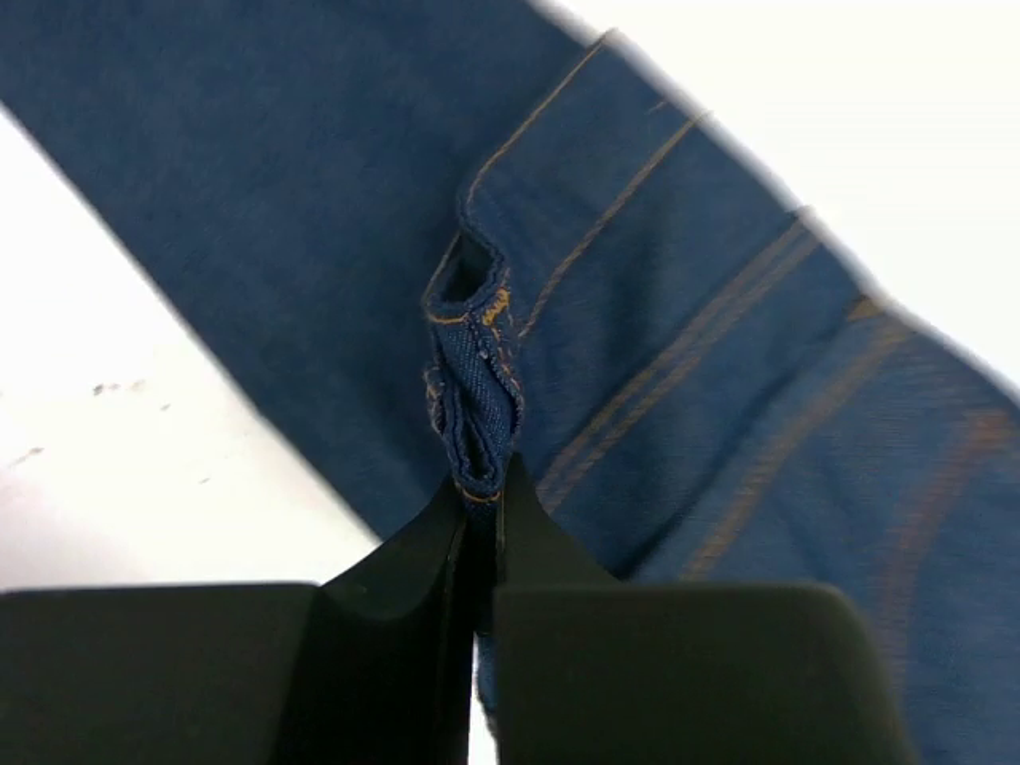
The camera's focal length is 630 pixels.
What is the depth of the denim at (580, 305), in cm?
24.1
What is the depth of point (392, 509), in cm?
23.7
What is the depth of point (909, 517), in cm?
23.7
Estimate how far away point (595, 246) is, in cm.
23.4
